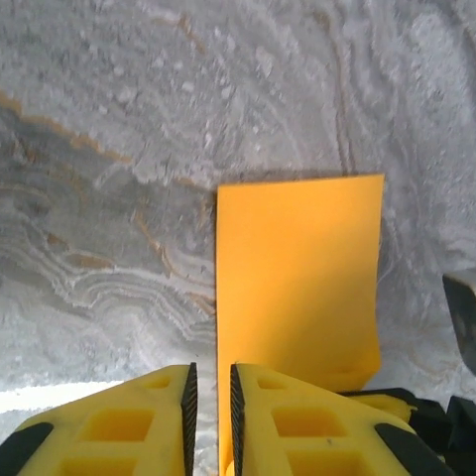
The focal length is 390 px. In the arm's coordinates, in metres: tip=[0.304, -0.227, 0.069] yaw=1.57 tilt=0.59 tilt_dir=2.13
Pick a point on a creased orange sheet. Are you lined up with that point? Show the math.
Creased orange sheet: pixel (298, 242)
Going straight down, the gripper lands at: (138, 316)
Offset right in the image ≈ 0.073 m
Offset up in the image ≈ 0.021 m
Image right, in the arm's axes = (cos(yaw), sin(yaw)) = (cos(1.57), sin(1.57)) = (0.001, 1.000)
Image up, in the arm's axes = (-sin(yaw), cos(yaw)) = (-1.000, 0.001)
Move = offset right × image right + offset up × image up = 0.073 × (0.001, 1.000) + 0.021 × (-1.000, 0.001) = (-0.021, 0.073) m
Goal = tip + move = (0.304, -0.227) + (-0.021, 0.073) = (0.283, -0.154) m
Length of the move = √((-0.021)² + 0.073²) = 0.076 m
Lined up (within 0.02 m)? 0.076 ≥ 0.02, so no
